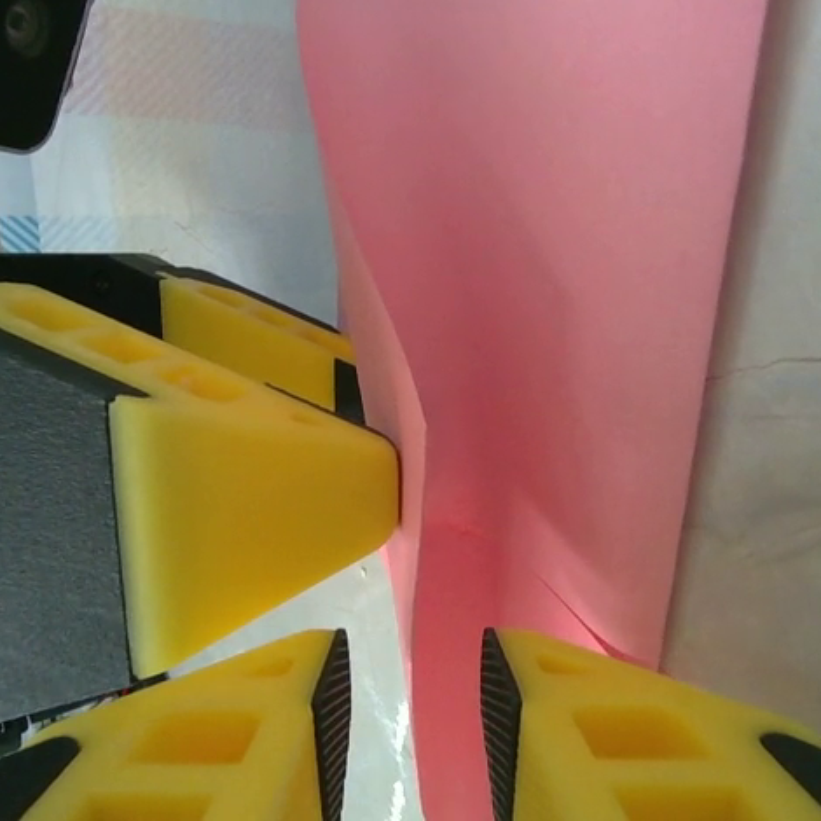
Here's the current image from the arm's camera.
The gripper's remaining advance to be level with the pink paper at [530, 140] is 40 mm.
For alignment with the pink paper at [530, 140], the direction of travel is right.
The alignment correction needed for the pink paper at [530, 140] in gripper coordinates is 17 mm right and 63 mm up.
